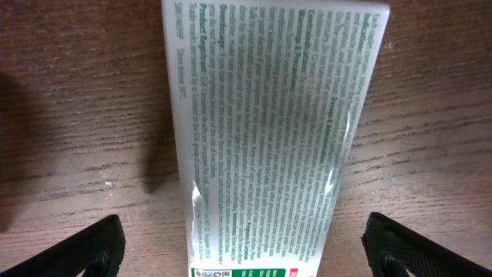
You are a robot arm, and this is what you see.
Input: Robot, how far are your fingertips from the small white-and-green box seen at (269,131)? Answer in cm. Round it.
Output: The straight-line distance between the gripper tips and the small white-and-green box seen at (269,131) is 5 cm.
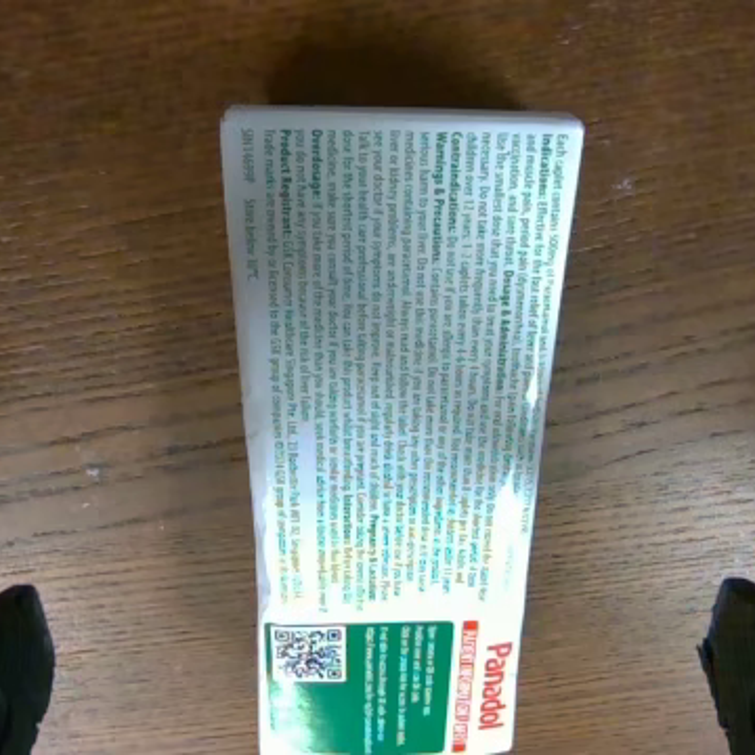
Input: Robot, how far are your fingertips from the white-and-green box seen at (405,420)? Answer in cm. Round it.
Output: The straight-line distance between the gripper tips and the white-and-green box seen at (405,420) is 3 cm.
